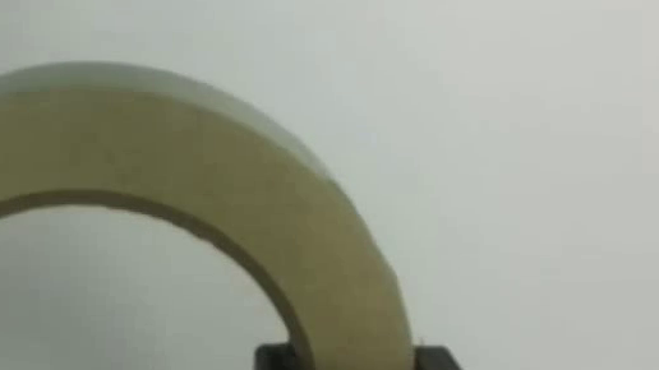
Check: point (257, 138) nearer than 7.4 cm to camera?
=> no
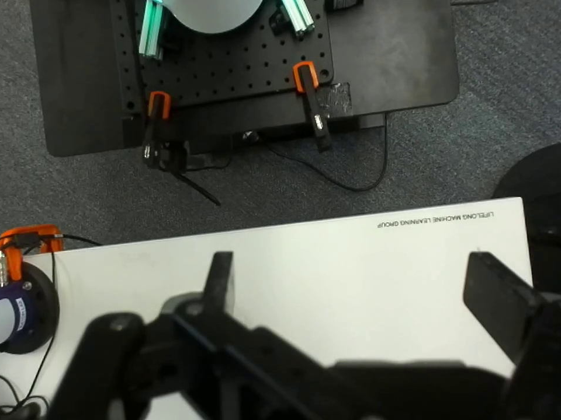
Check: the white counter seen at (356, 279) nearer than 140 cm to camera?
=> yes
